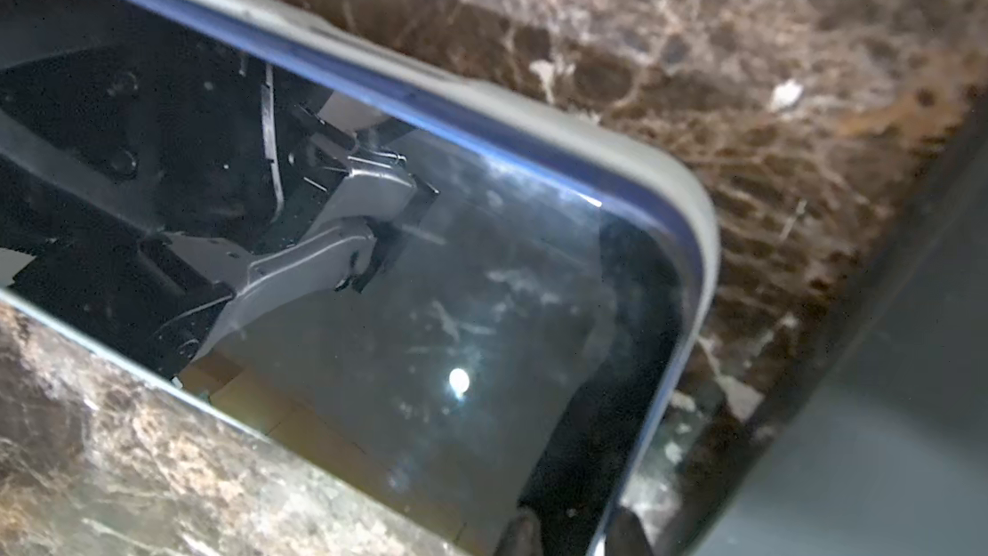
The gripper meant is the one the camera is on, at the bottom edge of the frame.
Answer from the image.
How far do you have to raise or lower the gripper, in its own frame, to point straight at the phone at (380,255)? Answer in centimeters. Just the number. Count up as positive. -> 4.3
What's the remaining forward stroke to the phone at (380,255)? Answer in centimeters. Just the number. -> 1.2
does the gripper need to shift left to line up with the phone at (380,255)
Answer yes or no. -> Yes.
